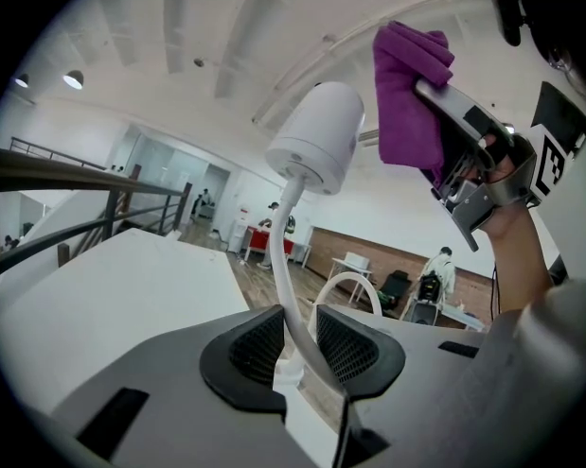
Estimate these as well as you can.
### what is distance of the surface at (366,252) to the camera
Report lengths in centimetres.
339.0 centimetres

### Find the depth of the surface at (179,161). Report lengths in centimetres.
418.7 centimetres

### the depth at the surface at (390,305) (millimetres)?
2462 millimetres

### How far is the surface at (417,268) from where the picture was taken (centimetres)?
237.3 centimetres

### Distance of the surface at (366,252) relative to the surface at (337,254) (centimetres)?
90.3 centimetres

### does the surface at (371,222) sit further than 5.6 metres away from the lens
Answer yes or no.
no

